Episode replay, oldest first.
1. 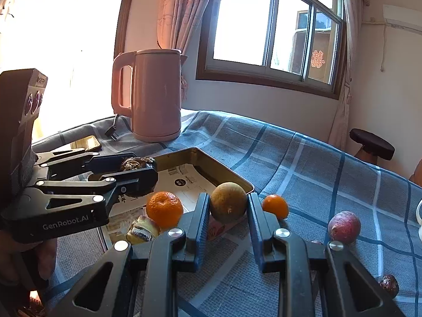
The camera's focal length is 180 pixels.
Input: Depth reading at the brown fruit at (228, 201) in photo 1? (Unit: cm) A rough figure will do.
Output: 11
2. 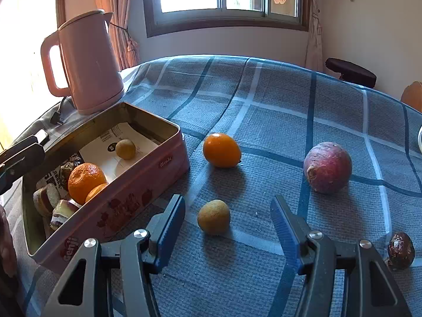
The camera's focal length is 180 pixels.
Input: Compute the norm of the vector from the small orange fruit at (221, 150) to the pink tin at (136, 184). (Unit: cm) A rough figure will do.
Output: 9
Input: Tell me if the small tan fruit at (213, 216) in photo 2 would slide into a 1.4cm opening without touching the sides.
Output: no
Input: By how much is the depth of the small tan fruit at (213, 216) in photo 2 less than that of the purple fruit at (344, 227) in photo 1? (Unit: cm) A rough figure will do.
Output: 6
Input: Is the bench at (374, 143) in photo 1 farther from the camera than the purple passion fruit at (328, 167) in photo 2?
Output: yes
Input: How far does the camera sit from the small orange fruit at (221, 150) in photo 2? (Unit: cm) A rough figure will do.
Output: 18
